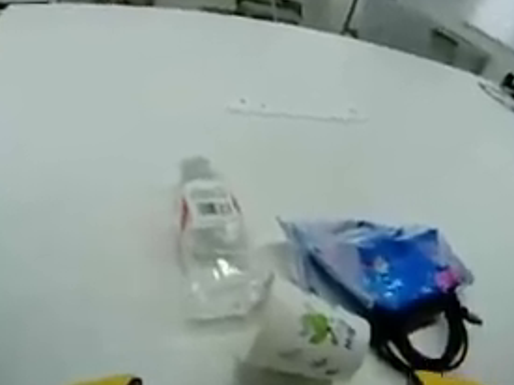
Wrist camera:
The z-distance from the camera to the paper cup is 26.2 centimetres.
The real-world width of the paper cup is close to 5.4 centimetres.
